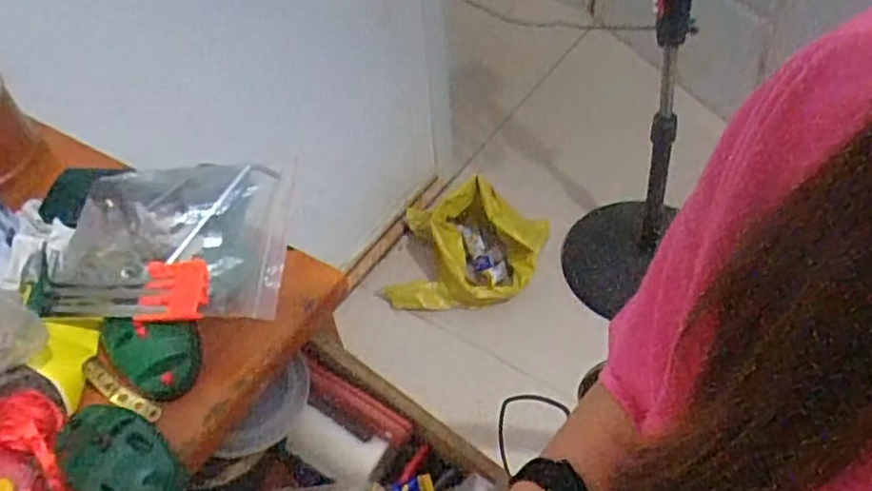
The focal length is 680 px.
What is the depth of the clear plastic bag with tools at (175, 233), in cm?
60.0
